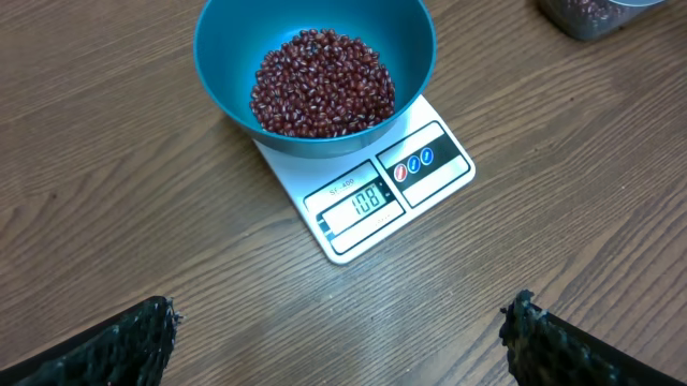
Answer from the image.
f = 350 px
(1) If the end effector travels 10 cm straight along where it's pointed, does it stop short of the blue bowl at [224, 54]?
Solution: Yes
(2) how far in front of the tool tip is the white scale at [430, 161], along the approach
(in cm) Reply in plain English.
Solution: Measured along the approach axis, the fingertips are short of the white scale at [430, 161] by 21.5 cm.
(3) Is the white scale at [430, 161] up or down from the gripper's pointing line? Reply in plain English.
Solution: To aim directly at the white scale at [430, 161], the end effector must shift, in its own frame, down.
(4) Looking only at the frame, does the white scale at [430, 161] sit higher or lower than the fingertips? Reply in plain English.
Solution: The white scale at [430, 161] is higher in the frame.
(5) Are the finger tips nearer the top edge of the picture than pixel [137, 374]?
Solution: Yes.
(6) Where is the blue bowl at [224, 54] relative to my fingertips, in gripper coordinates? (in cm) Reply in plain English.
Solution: In the end effector's own frame, reaching the blue bowl at [224, 54] takes a move of 9.1 cm to the left, 5.2 cm up and 21.1 cm forward.
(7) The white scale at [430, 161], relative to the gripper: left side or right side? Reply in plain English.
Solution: In this image, the white scale at [430, 161] sits on the gripper's right.
